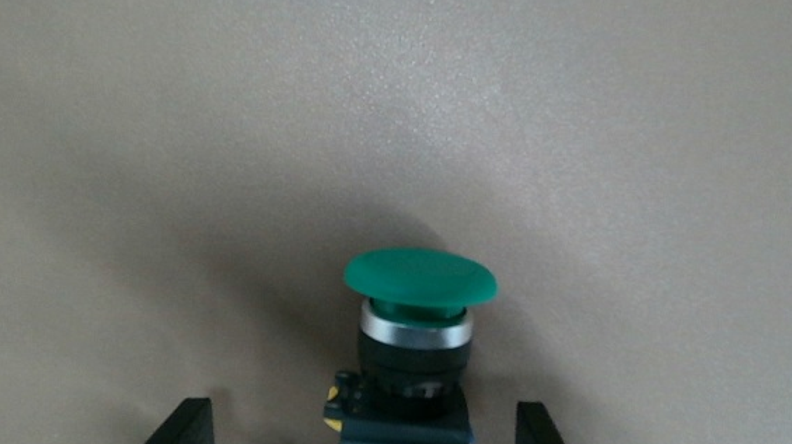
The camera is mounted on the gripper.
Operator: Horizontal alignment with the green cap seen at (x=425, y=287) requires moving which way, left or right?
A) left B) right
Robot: B
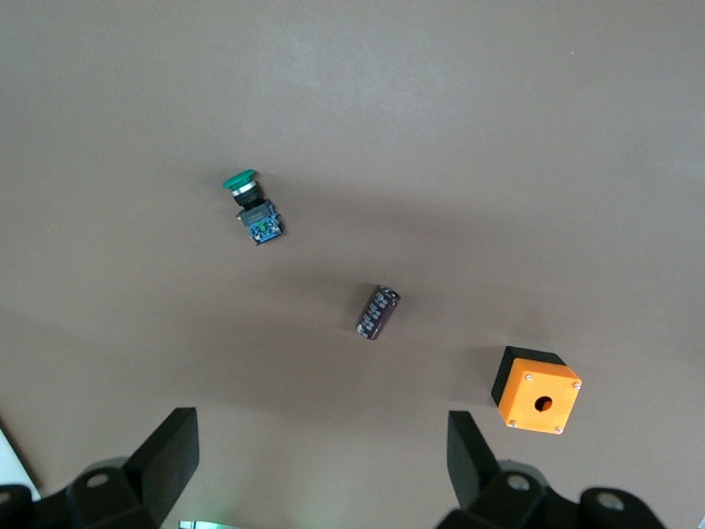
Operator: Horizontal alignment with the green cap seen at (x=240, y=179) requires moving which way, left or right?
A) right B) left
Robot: B
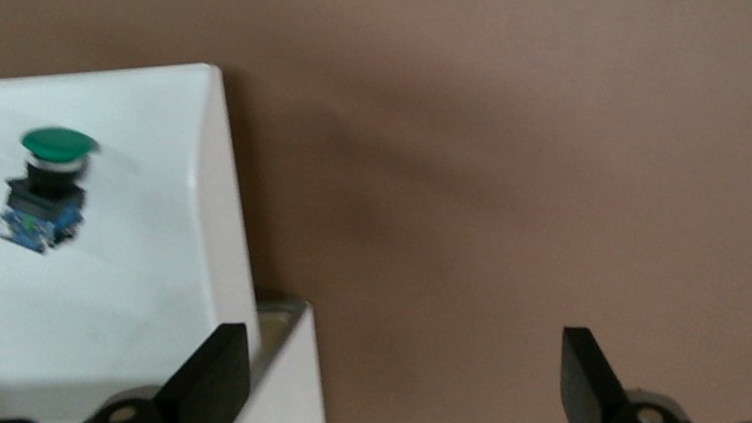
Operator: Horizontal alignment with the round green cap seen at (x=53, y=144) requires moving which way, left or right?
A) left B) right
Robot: A
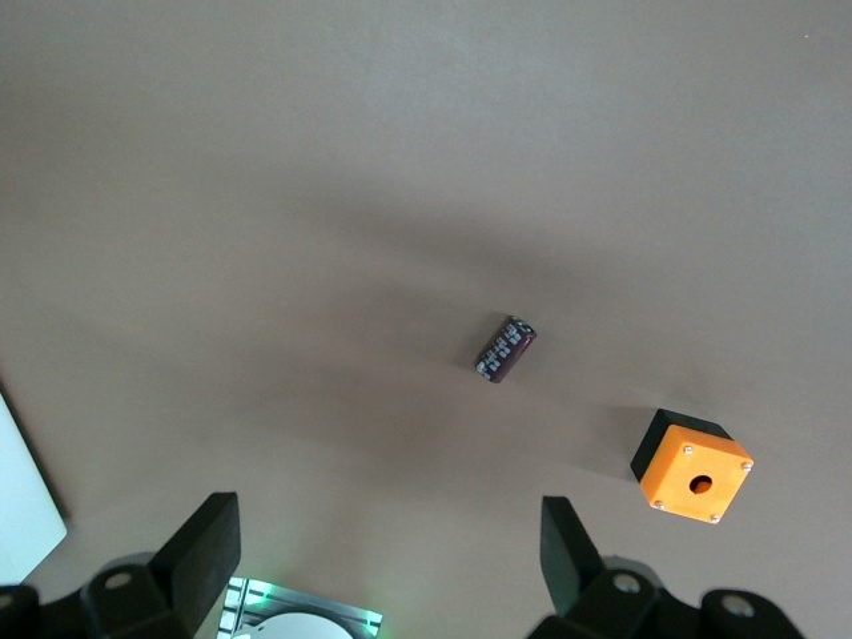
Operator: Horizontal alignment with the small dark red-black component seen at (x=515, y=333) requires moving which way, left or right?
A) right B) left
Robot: A
